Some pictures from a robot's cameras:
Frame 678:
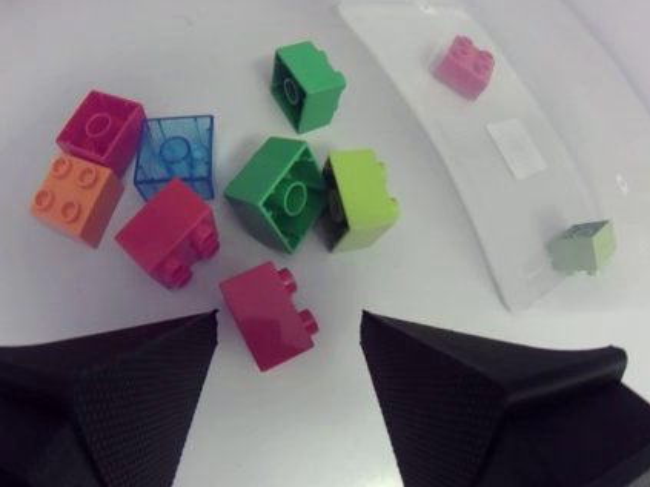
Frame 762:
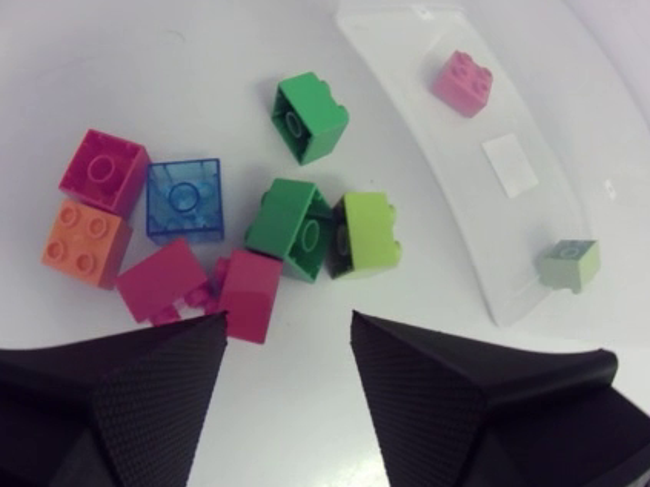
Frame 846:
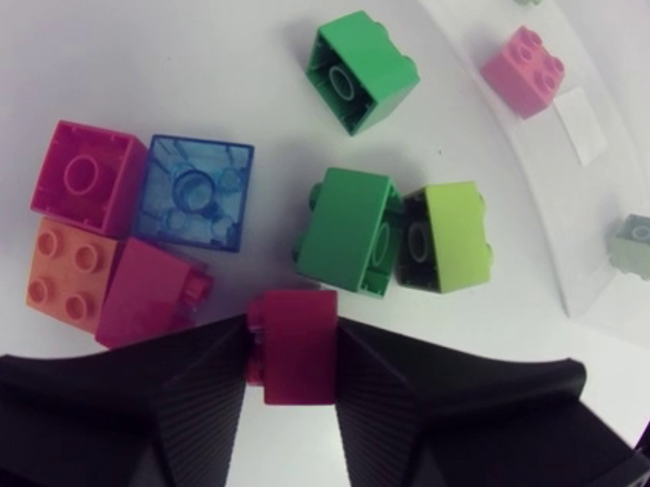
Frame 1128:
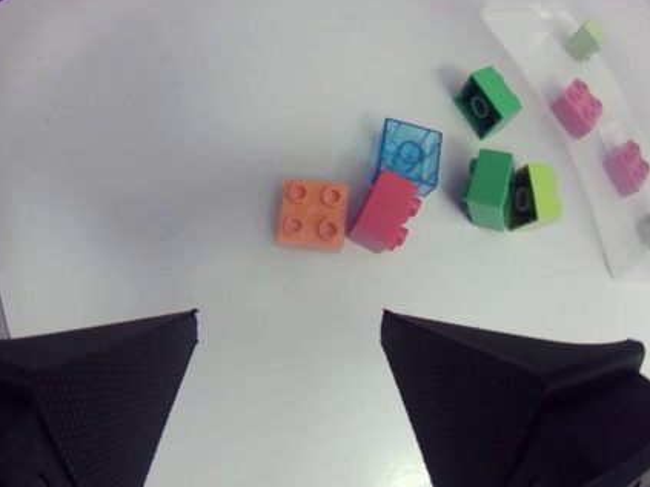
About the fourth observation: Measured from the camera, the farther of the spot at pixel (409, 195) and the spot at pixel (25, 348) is the spot at pixel (409, 195).
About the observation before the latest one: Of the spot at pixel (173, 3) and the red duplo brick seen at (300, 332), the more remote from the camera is the spot at pixel (173, 3).
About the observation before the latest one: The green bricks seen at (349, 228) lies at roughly 9.1 centimetres from the camera.
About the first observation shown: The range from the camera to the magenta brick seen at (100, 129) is 12.9 centimetres.
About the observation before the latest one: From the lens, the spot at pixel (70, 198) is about 9.0 centimetres away.
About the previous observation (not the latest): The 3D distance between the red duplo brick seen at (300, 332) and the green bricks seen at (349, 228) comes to 3.1 centimetres.
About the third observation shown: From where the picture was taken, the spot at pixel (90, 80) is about 10.8 centimetres away.
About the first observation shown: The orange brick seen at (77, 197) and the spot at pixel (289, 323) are 10.0 centimetres apart.
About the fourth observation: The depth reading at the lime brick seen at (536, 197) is 15.9 centimetres.
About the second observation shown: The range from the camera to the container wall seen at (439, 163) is 19.2 centimetres.
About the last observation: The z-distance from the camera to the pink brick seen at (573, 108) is 18.0 centimetres.
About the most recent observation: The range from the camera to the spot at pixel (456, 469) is 6.5 centimetres.
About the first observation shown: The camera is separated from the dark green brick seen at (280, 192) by 12.4 centimetres.
